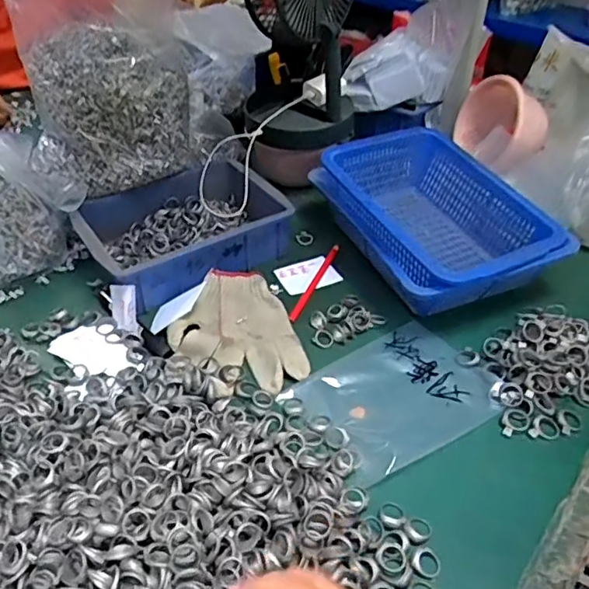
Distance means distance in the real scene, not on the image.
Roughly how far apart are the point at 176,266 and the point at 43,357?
6.98 inches

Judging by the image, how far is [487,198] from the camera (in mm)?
750

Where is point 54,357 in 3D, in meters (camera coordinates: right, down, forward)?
(-0.264, 0.069, 0.629)

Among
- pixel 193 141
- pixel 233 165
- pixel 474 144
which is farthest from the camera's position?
pixel 474 144

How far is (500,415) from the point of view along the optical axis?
565 millimetres

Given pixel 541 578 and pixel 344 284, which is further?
pixel 344 284

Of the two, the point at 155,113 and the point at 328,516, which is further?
the point at 155,113

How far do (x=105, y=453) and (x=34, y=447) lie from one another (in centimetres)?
6.2

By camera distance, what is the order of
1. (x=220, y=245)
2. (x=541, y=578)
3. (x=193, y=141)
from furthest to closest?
(x=193, y=141) → (x=220, y=245) → (x=541, y=578)

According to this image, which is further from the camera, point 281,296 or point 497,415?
point 281,296

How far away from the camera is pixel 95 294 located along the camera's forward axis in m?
0.713

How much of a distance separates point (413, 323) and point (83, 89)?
490 millimetres

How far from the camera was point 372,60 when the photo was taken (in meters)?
1.028

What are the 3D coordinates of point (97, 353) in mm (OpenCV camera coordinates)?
(-217, 65, 633)

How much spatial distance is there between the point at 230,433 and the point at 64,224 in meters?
0.382

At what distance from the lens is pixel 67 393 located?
576 millimetres

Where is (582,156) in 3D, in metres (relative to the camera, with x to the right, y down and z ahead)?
(0.398, -0.191, 0.793)

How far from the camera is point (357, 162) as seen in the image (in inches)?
30.24

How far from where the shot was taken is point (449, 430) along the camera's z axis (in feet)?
1.795

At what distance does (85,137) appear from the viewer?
71.8cm

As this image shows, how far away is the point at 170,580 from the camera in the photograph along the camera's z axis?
0.409 meters

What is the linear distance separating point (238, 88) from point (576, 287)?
71.4cm

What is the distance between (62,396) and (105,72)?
1.308 feet
